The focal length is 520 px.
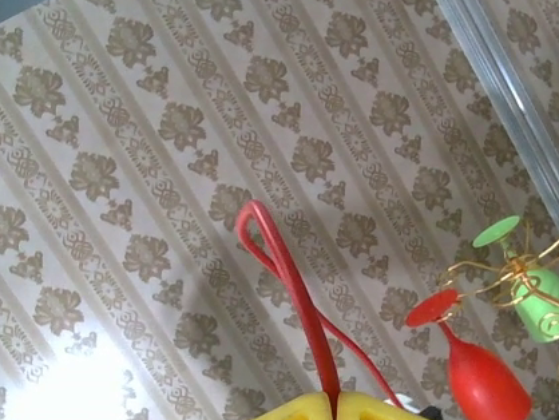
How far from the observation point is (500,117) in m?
0.811

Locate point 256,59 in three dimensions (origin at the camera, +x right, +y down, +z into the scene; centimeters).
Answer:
(-3.3, -22.1, 77.9)

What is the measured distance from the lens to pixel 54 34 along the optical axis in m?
0.757

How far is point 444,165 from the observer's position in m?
0.806

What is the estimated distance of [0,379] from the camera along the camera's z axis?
758 mm

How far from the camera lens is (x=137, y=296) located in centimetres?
77.1

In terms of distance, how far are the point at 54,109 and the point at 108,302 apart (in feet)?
0.928

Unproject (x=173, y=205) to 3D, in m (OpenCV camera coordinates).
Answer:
(-0.152, -0.007, 0.773)

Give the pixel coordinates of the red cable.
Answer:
(297, 288)

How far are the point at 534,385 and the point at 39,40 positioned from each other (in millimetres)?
925

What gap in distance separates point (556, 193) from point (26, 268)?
2.639 ft

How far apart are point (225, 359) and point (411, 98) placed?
487mm

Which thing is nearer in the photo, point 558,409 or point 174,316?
point 174,316

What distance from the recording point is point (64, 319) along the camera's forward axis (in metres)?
0.764

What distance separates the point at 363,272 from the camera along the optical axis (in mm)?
798

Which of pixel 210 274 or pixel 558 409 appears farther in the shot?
pixel 558 409

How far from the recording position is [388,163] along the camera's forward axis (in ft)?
2.620

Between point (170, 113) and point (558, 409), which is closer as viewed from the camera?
point (170, 113)
